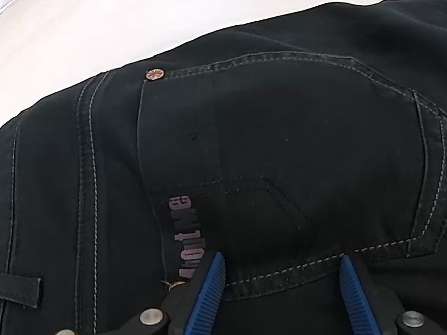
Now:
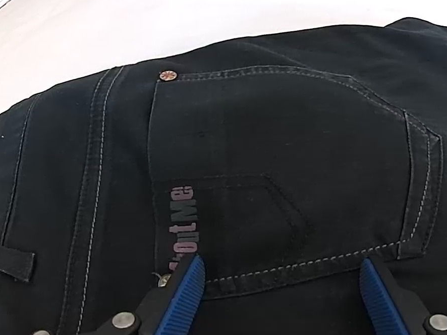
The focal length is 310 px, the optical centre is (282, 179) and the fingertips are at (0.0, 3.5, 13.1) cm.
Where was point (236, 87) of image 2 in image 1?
[227, 80]
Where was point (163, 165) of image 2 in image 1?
[156, 173]
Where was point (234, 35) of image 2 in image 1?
[225, 25]
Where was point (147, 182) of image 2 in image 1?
[143, 192]
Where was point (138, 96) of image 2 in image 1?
[124, 100]
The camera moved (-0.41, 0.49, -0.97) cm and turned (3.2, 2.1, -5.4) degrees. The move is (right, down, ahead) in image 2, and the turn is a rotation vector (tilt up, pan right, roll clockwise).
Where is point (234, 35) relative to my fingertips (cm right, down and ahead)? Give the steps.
Match in image 1: (225, 25)
Lens distortion: too large to triangulate
Estimated depth ≈ 26.7 cm
Right of the camera ≈ -4.5 cm
Down from the camera ≈ -13.5 cm
From the fingertips = (right, down, depth) - fingertips = (-4.5, -13.5, 26.7) - (0.0, 3.5, 13.1) = (-4.5, -17.0, 13.6) cm
Between the fingers? no
